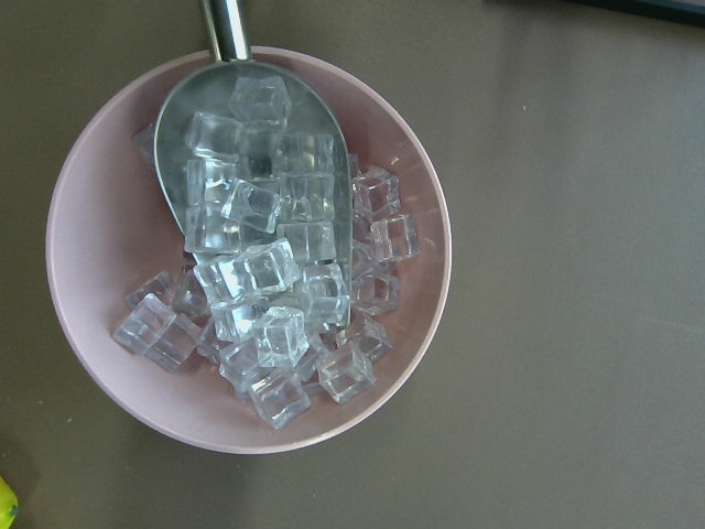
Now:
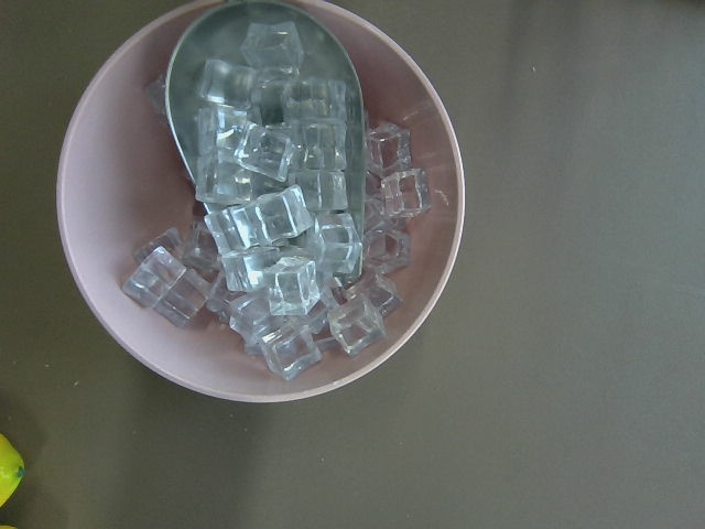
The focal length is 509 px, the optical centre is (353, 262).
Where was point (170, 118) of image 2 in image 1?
[158, 169]
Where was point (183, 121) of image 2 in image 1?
[172, 172]
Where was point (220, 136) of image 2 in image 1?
[209, 186]
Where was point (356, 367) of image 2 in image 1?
[344, 418]
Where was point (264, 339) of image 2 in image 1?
[254, 388]
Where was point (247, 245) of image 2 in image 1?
[235, 296]
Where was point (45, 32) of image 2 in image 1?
[37, 72]
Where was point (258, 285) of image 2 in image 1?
[247, 335]
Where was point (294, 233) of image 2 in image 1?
[282, 286]
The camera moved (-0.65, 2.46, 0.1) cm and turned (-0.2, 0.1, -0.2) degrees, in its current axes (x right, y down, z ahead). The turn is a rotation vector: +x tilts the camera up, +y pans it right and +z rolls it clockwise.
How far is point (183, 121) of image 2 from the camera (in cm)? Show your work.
In image 1: (172, 172)
Lens distortion: small
Corrected for the turn = (172, 172) rotated by (0.2, -0.1, 0.2) degrees = (171, 169)
Parallax in y = 169 − 121 = 48 px
Pixels from centre = 169 − 262 = -93 px
Depth = (focal length × move down − pixels from centre × move ahead) ÷ parallax = (509 × 2.46 − (-93) × 0.1) ÷ 48 = (1252.14 − (-9.3)) ÷ 48 = 1261.44 ÷ 48 = 26.3 cm
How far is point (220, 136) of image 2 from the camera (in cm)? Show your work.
In image 1: (209, 186)
Lens distortion: small
Corrected for the turn = (209, 186) rotated by (0.2, -0.1, 0.2) degrees = (208, 184)
Parallax in y = 184 − 136 = 48 px
Pixels from centre = 184 − 262 = -78 px
Depth = (focal length × move down − pixels from centre × move ahead) ÷ parallax = (509 × 2.46 − (-78) × 0.1) ÷ 48 = (1252.14 − (-7.8)) ÷ 48 = 1259.94 ÷ 48 = 26.2 cm
